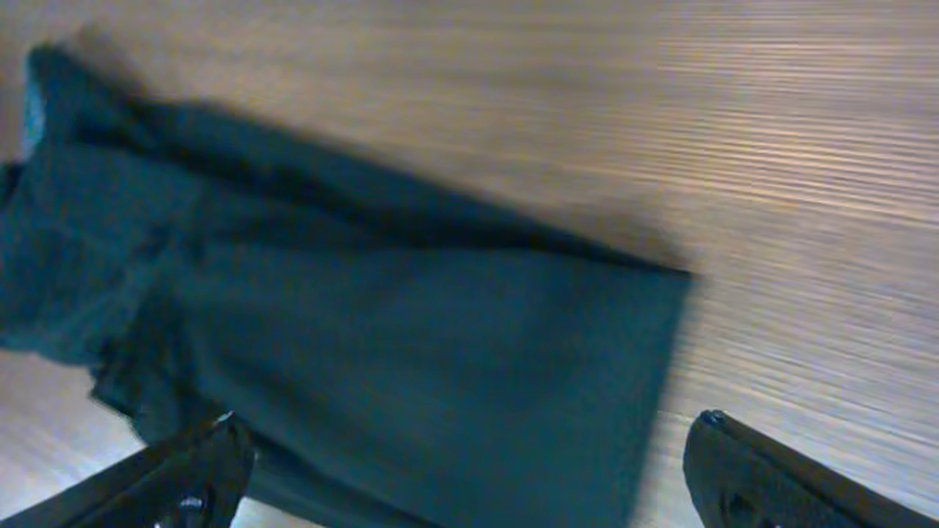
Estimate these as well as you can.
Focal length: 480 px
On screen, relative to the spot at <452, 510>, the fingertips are higher.
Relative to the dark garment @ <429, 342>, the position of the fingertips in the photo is lower.
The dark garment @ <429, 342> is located 12.5 cm from the end effector's fingertips.
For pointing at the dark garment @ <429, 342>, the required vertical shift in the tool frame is down.
